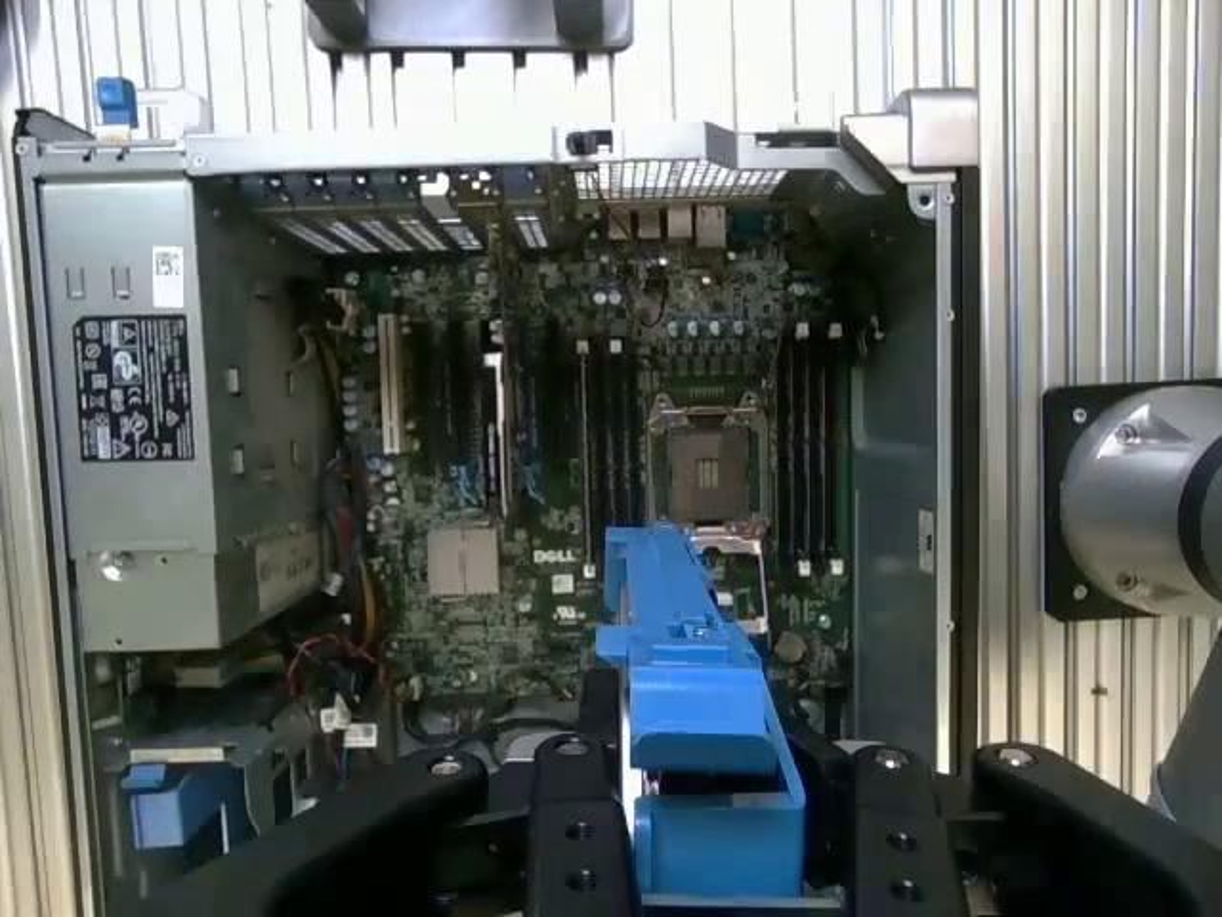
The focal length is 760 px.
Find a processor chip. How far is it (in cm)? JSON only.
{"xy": [711, 482], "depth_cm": 48.7}
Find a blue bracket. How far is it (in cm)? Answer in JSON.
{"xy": [701, 715], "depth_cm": 11.2}
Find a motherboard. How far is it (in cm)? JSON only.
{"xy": [537, 402], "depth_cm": 48.2}
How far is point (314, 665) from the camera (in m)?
0.442
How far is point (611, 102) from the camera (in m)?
0.489
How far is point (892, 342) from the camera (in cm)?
41.5
